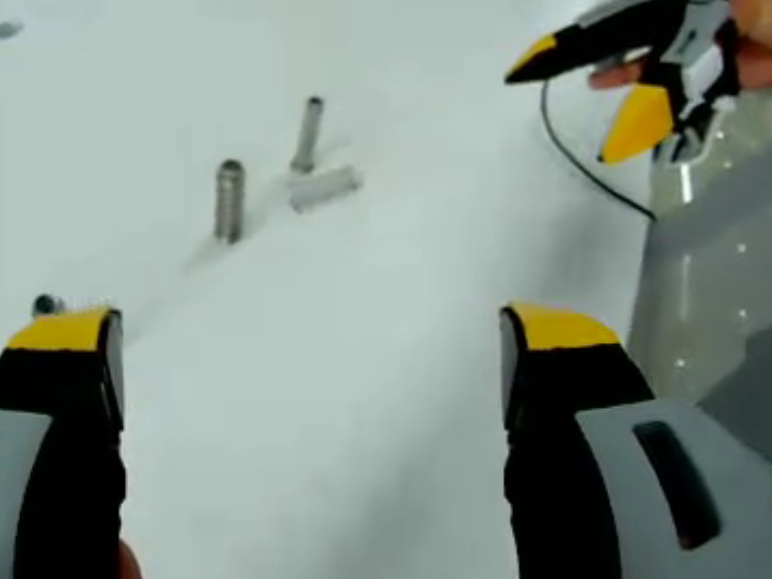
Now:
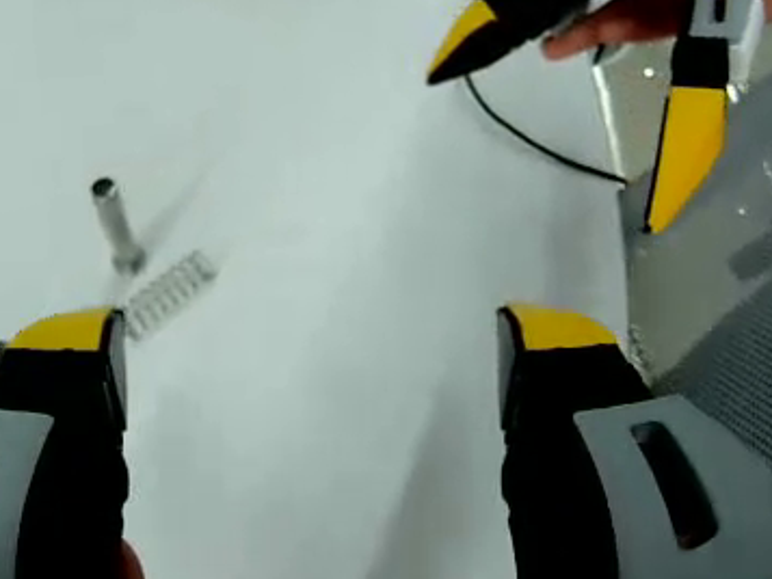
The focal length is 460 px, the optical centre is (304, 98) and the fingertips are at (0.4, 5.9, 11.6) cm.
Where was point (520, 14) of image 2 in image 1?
[573, 47]
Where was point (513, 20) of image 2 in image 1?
[567, 50]
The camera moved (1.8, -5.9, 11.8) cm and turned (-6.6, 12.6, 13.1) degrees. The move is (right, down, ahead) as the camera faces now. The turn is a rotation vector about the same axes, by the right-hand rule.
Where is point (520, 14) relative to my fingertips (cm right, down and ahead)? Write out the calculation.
In image 1: (573, 47)
Lens distortion: too large to triangulate
Depth ≈ 19.7 cm
Right of the camera ≈ 10.1 cm
Down from the camera ≈ -4.0 cm
From the fingertips = (right, down, depth) − fingertips = (10.1, -4.0, 19.7) − (0.4, 5.9, 11.6) = (9.7, -9.9, 8.1) cm
If I closed now, would that point be between the fingertips? no
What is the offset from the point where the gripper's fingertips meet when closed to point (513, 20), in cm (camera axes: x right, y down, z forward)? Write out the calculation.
In image 1: (567, 50)
Lens distortion: too large to triangulate
Depth ≈ 19.9 cm
Right of the camera ≈ 9.8 cm
Down from the camera ≈ -3.7 cm
From the fingertips = (right, down, depth) − fingertips = (9.8, -3.7, 19.9) − (0.4, 5.9, 11.6) = (9.4, -9.6, 8.3) cm
If I closed now, would that point be between the fingertips? no
